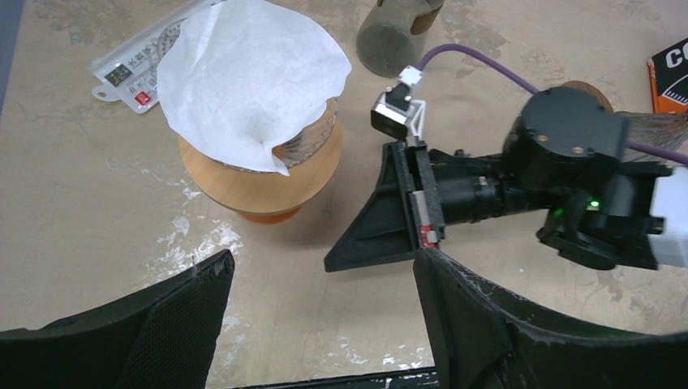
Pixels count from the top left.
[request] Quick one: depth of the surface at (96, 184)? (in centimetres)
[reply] Somewhere near 36.1cm.
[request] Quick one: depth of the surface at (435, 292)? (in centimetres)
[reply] Somewhere near 13.5cm.
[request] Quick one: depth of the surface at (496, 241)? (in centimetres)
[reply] Somewhere near 43.2cm.
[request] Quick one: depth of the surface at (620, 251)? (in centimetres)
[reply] Somewhere near 26.3cm.
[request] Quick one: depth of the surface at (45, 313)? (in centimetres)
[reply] Somewhere near 32.5cm.
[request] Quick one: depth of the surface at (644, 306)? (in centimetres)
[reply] Somewhere near 44.8cm.
